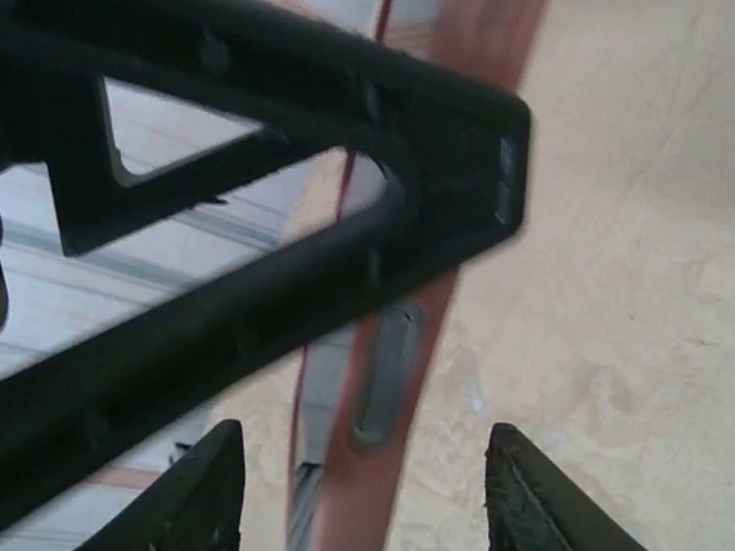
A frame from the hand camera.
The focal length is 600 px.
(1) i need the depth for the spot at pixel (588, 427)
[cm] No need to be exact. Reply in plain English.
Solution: Measured from the camera, the spot at pixel (588, 427) is 25 centimeters away.
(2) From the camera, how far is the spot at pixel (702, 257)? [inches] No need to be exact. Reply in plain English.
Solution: The z-distance from the camera to the spot at pixel (702, 257) is 9 inches.
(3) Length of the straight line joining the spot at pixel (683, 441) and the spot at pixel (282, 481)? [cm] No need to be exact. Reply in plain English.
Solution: The real-world distance between the spot at pixel (683, 441) and the spot at pixel (282, 481) is approximately 31 centimeters.
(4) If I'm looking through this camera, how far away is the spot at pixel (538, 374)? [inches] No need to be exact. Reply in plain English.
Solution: In this image, the depth of the spot at pixel (538, 374) is roughly 11 inches.
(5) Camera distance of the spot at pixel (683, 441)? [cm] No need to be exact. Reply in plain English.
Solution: Relative to the camera, the spot at pixel (683, 441) sits at a depth of 21 centimeters.
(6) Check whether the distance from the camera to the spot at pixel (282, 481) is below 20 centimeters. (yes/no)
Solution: no
